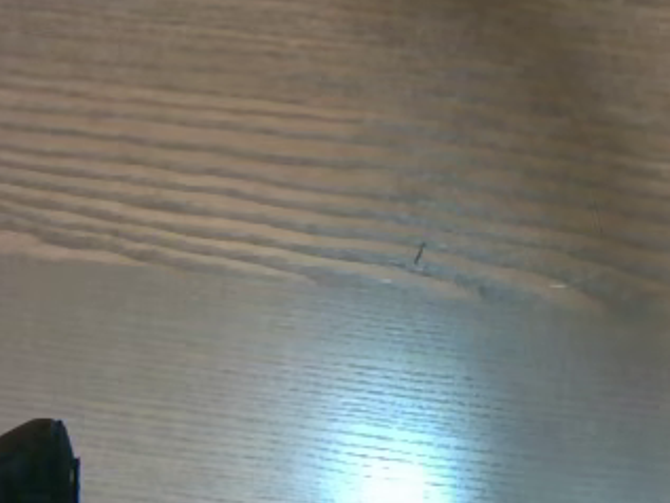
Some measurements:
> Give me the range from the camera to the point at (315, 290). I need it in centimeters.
32.8
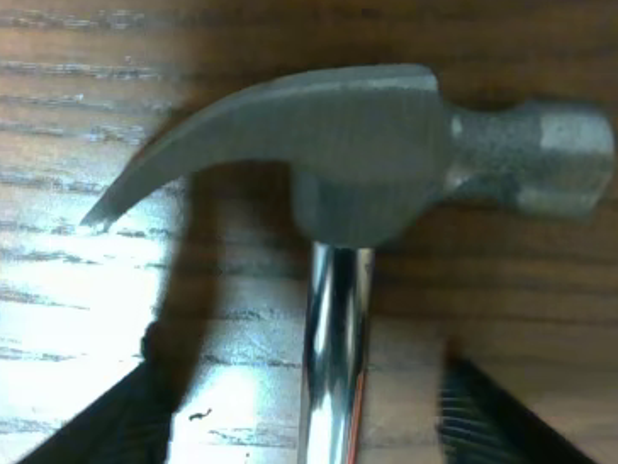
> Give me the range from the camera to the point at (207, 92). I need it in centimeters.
7.9
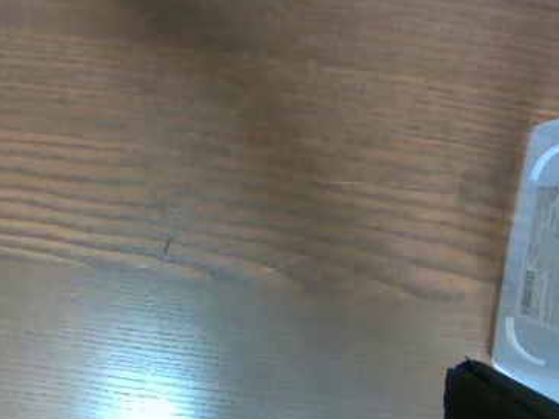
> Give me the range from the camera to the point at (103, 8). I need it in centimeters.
29.6
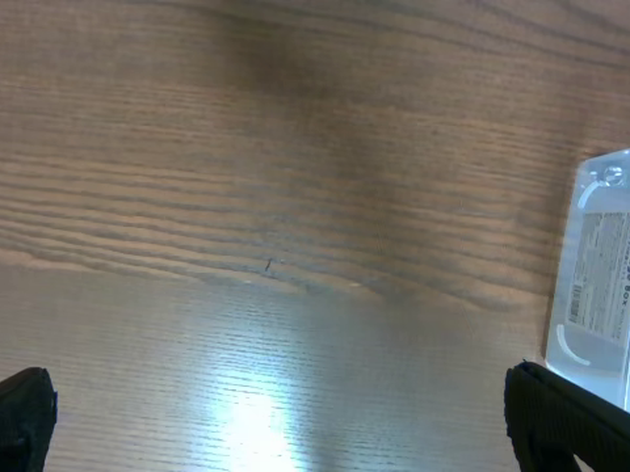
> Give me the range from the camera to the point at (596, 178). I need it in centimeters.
31.3
